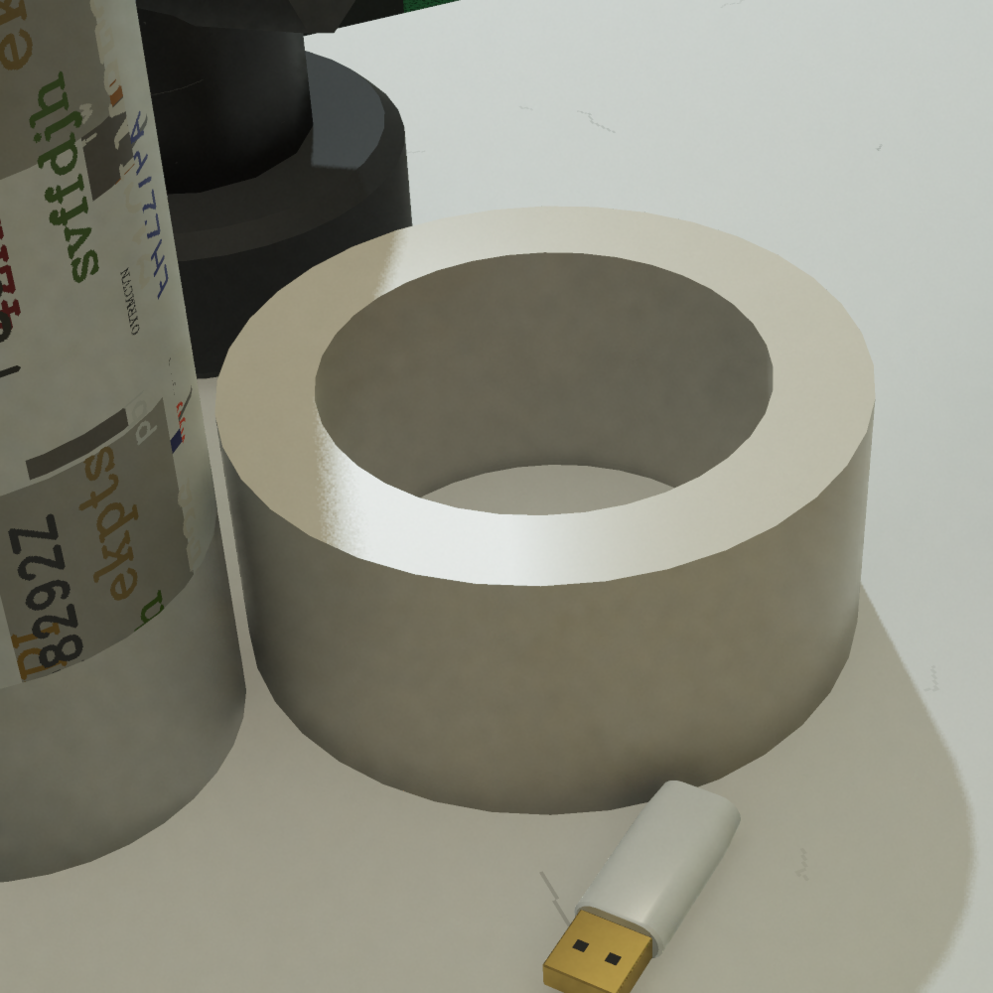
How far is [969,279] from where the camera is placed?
453 mm

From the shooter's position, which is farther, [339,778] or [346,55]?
[346,55]

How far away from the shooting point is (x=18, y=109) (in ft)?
0.850

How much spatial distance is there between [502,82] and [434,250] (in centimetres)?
16.7

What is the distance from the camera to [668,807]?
32.4cm

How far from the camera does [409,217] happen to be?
45.8 centimetres

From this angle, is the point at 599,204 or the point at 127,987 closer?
the point at 127,987

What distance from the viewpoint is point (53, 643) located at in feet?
0.998

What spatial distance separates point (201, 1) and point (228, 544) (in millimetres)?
102

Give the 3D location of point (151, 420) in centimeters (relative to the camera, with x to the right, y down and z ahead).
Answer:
(-4.9, -1.1, 30.1)

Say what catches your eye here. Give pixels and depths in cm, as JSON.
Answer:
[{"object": "plug", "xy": [642, 891], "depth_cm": 31.1}]

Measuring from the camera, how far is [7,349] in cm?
27.5

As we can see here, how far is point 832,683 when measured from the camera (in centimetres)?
35.4

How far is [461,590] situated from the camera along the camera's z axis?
0.308m

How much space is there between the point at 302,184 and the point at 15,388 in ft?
0.523

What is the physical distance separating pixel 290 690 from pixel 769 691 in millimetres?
79

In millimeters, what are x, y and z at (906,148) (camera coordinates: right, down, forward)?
(97, -83, 499)

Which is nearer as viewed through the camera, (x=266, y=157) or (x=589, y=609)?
(x=589, y=609)
